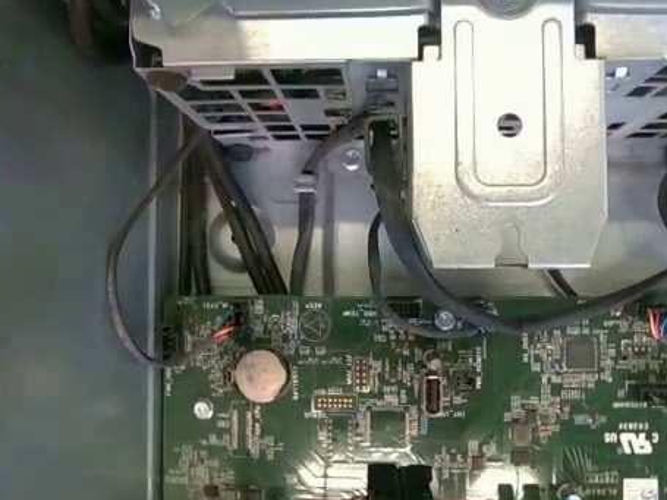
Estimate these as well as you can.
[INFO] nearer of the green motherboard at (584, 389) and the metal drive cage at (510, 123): The metal drive cage.
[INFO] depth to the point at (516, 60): 14.4 centimetres.
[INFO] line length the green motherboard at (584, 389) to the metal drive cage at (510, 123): 12.1 centimetres.
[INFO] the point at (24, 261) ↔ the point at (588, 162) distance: 14.0 centimetres.
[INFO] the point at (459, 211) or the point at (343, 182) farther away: The point at (343, 182).
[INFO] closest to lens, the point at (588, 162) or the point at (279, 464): The point at (588, 162).
